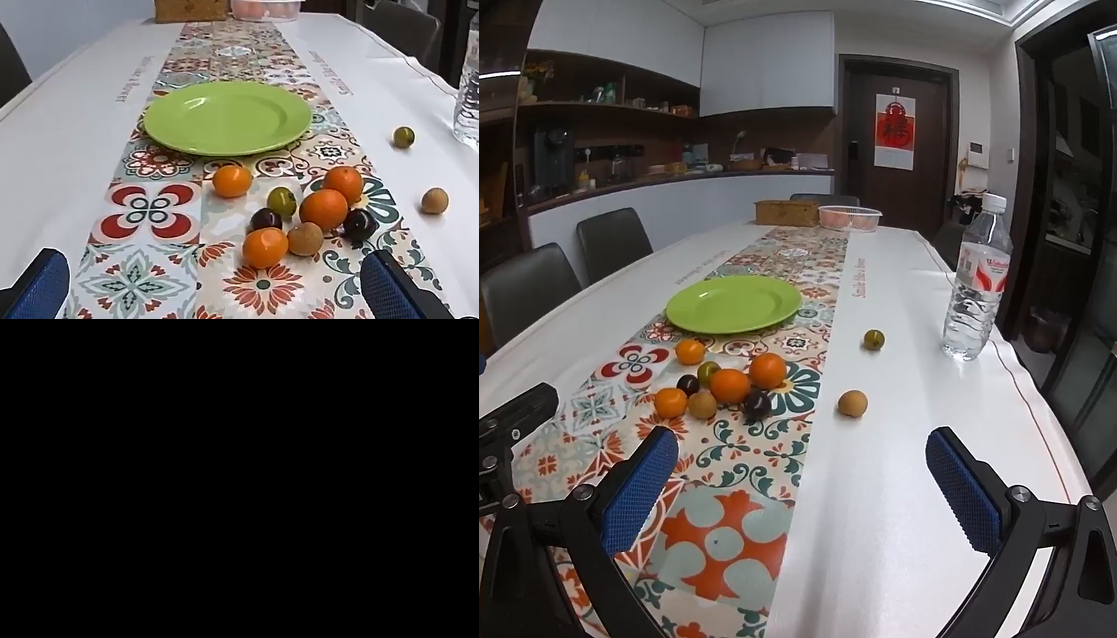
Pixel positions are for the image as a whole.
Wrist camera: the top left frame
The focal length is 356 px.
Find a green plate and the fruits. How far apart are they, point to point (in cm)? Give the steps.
Green plate: at (227, 117), depth ≈ 48.3 cm
Fruits: at (282, 201), depth ≈ 29.8 cm
Gap in the image plane ≈ 9.8 cm
Depth gap = 48.3 − 29.8 = 18.5 cm
Distance = √(gap in the image plane² + depth gap²) = √(9.8² + 18.5²) = 20.9 cm
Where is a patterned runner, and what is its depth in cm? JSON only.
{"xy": [161, 278], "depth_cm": 25.8}
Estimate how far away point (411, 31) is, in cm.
79.1
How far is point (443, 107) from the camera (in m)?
0.507
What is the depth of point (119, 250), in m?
0.283
